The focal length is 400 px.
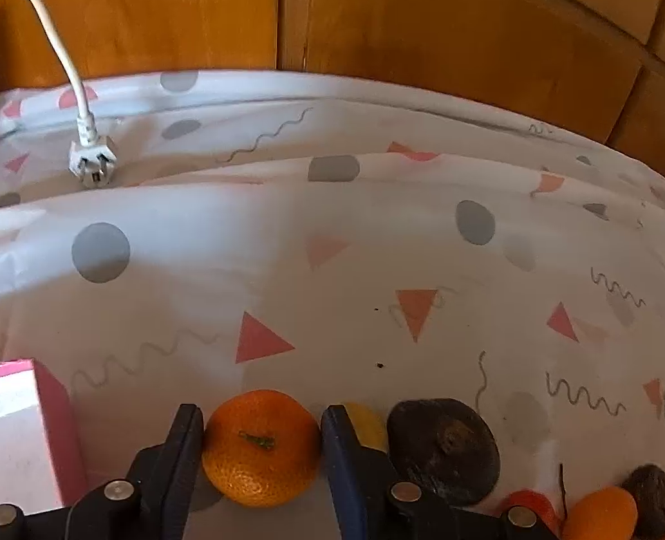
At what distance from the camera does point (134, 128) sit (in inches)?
10.57

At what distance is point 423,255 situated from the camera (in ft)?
0.735

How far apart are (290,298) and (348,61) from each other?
0.760ft

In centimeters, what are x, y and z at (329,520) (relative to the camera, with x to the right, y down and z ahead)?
(0.2, 9.0, 12.4)

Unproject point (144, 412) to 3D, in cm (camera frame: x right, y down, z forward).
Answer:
(-7.2, 5.6, 13.5)

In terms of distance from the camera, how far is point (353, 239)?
0.218 meters

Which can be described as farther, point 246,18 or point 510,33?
point 510,33

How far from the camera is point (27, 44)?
0.743 feet

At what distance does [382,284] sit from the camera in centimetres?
20.4

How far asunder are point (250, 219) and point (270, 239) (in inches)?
0.59

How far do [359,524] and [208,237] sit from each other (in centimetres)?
15.7

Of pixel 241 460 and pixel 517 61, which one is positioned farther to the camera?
pixel 517 61

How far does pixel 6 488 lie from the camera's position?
96 mm

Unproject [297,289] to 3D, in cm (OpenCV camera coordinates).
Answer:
(-1.7, 0.9, 19.1)

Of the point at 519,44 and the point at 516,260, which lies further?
the point at 519,44

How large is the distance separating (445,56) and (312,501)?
0.347m

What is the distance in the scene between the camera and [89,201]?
17.1 cm

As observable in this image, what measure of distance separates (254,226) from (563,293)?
201 millimetres

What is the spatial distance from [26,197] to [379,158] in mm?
231

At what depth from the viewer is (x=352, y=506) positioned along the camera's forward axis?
0.242 feet

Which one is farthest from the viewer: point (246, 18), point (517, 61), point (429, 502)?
point (517, 61)

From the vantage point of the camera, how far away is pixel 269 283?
18.9cm

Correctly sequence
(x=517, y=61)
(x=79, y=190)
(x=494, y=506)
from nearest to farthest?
(x=494, y=506) → (x=79, y=190) → (x=517, y=61)
